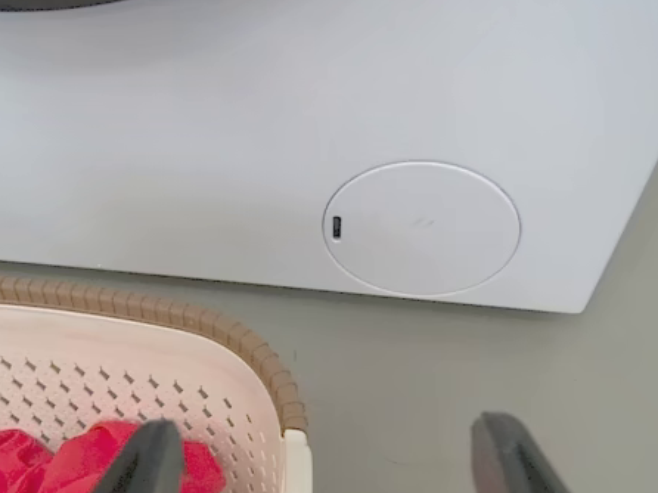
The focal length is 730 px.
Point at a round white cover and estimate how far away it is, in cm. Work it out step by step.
Location: (421, 231)
Edge pixels: (321, 219), (519, 240)
Size in the image = √((519 − 321)² + (240 − 219)²) = 199 px
Physical size ≈ 10.7 cm
Depth = focal length × physical size ÷ size in the image = 730 × 10.7 ÷ 199 = 39.3 cm
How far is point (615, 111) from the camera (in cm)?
31.8
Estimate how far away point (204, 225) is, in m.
0.413
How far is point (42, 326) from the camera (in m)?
0.335
